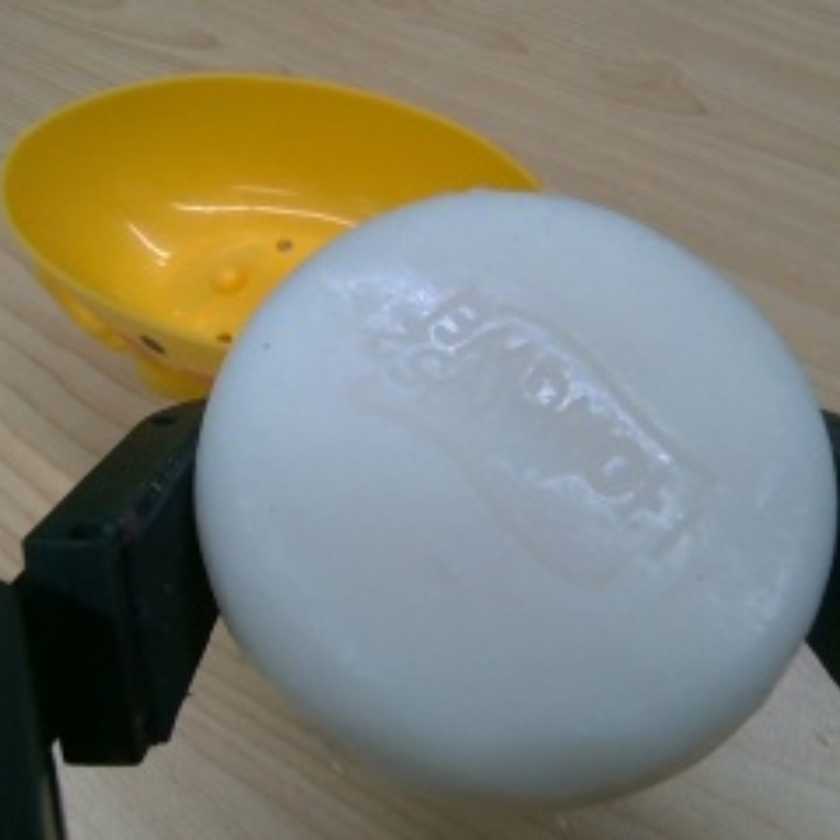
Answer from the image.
> How wide do my fingers need to spread to hold the round white soap bar? Reply in plain English.
Approximately 2.3 in.
> closer to camera: the round white soap bar or the yellow bowl? Reply in plain English.
The round white soap bar, I think.
> Distance from the round white soap bar at (516, 456) to the yellow bowl at (190, 180)? Reply in plain English.
~6.0 in
